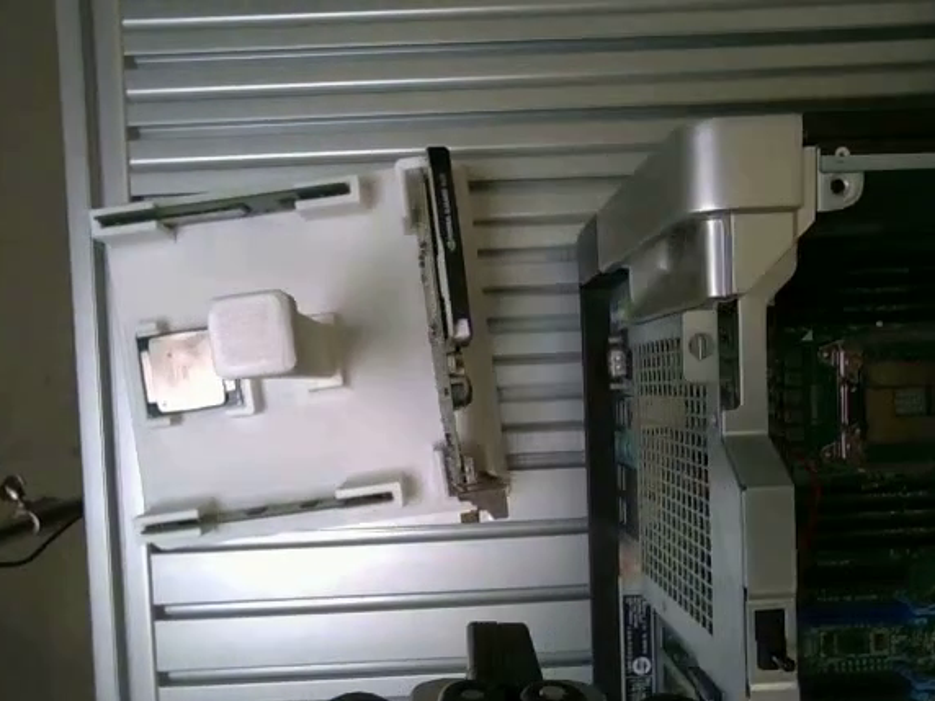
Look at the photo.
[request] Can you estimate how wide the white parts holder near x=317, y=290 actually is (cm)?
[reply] 21.6
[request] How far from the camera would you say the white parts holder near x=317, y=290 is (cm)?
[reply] 36.0
